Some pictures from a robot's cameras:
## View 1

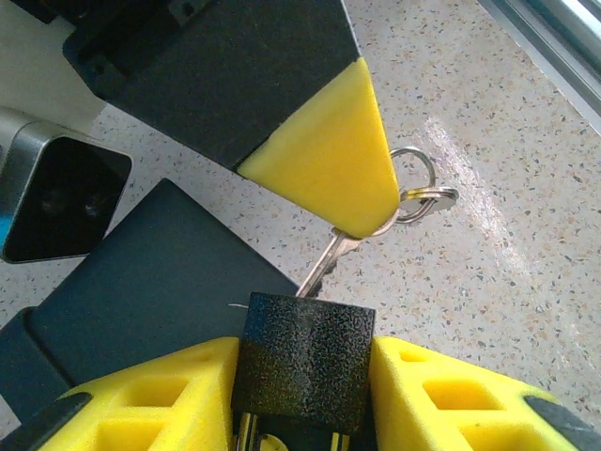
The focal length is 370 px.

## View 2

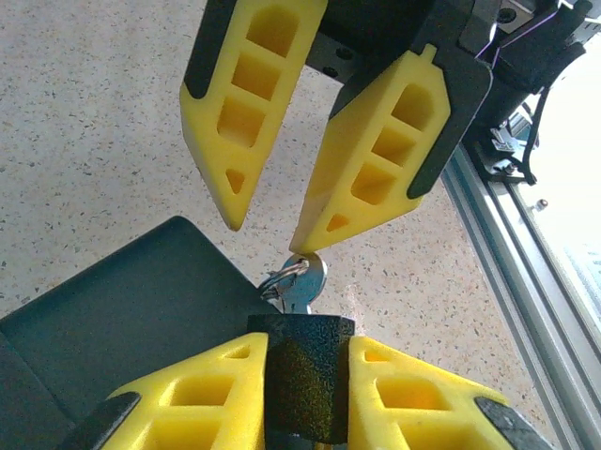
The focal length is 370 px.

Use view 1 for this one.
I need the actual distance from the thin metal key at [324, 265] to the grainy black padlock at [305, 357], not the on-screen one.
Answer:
About 0.024 m.
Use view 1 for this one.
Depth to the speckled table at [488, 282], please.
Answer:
Looks like 0.213 m.
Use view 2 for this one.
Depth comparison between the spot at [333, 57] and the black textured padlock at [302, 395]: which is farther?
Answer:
That would be the spot at [333, 57].
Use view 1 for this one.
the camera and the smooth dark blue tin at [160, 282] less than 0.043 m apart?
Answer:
No.
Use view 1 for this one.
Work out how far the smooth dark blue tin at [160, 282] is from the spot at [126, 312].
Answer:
Just about 0.013 m.
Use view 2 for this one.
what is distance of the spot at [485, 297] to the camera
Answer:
Its depth is about 0.311 m.
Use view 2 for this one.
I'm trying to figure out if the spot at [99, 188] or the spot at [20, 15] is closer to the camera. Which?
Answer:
Looks like the spot at [99, 188].
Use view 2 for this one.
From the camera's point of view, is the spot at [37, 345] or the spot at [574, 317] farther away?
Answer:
The more distant is the spot at [574, 317].
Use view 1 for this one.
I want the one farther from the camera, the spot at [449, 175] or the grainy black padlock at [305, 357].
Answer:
My answer is the spot at [449, 175].
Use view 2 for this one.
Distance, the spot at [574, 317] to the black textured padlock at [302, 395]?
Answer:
Around 0.351 m.
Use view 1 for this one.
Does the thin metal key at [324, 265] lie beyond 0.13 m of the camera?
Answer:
No.
